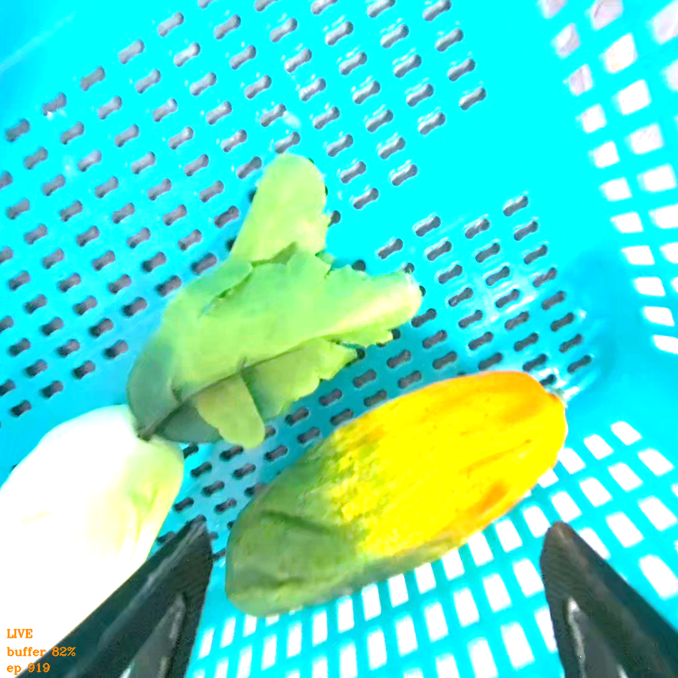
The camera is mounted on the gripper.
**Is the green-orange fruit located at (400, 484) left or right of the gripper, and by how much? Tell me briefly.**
Should be 0.01 m right.

